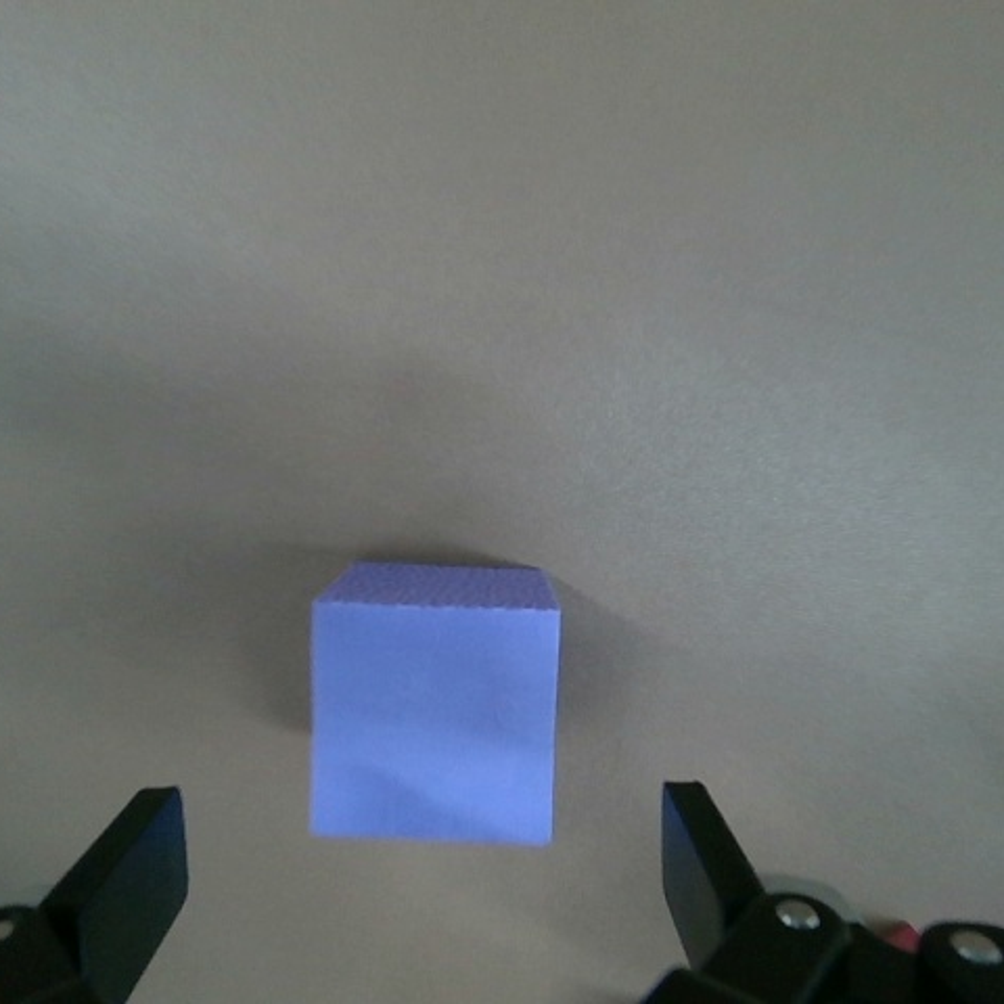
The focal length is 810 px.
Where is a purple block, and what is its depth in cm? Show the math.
Position in the image: (434, 653)
Edge pixels: (313, 697), (556, 707)
Size in pixels = sqrt((556 - 313)^2 + (707 - 697)^2) = 243 px
True size: about 5.7 cm
Distance = focal length * true size / size in pixels = 810 * 5.7 / 243 = 19.0 cm
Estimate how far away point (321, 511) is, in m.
0.249
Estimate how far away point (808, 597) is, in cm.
24.9
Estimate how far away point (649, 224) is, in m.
0.239
